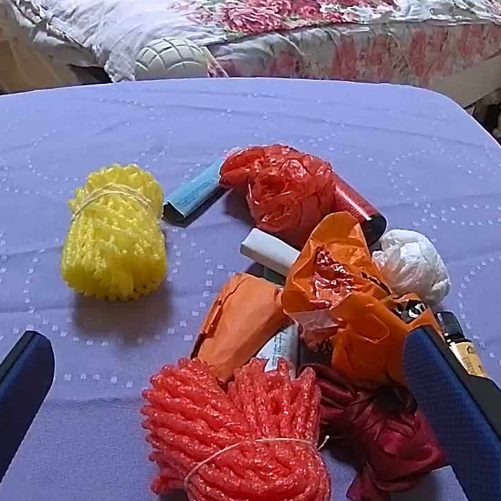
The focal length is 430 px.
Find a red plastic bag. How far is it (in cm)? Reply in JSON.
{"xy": [281, 190], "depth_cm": 22.1}
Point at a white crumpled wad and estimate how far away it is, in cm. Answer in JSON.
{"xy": [414, 264], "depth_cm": 17.8}
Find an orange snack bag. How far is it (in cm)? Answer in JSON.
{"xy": [334, 299], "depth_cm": 16.1}
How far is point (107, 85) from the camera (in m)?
0.407
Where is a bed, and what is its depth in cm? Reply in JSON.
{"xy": [257, 5], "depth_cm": 64.1}
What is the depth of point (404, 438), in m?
0.133
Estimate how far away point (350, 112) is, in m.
0.365
